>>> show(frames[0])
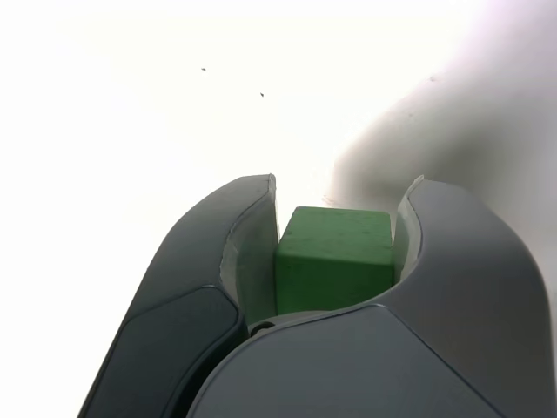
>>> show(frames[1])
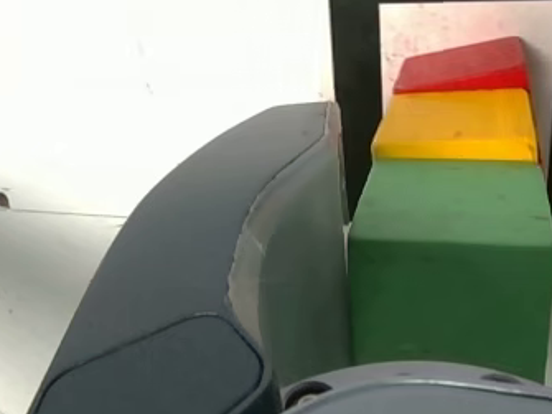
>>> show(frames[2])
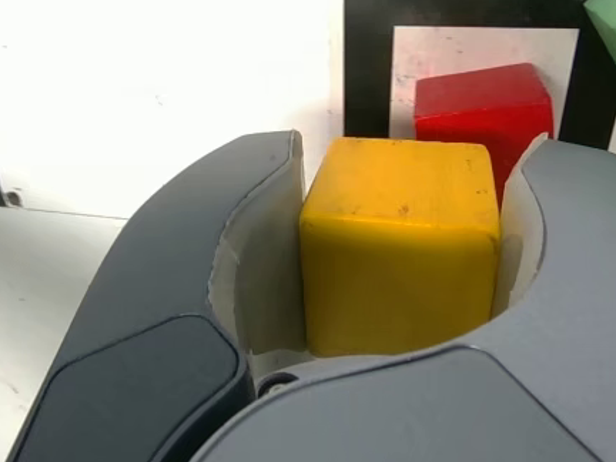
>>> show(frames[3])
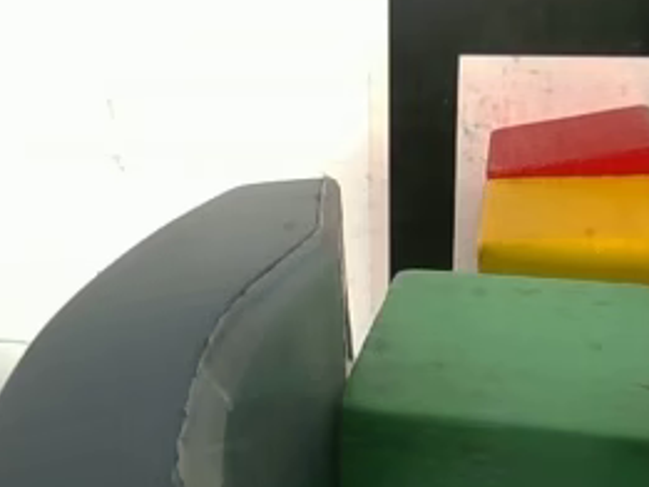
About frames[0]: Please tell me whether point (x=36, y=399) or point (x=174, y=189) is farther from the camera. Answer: point (x=36, y=399)
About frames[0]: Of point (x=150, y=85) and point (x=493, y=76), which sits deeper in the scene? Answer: point (x=150, y=85)
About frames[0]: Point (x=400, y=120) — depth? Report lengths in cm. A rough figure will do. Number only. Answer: 23
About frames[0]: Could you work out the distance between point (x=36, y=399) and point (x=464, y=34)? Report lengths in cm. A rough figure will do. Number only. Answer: 61
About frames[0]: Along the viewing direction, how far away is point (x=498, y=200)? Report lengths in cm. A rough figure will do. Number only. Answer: 23
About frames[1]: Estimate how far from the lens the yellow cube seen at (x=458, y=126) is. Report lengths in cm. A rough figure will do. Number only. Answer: 17
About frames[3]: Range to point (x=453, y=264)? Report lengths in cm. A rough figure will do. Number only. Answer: 27
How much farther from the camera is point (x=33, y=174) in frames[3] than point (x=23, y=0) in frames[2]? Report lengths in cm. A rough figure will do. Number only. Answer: 7
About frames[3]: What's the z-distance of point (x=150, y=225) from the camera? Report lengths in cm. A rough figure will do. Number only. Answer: 28
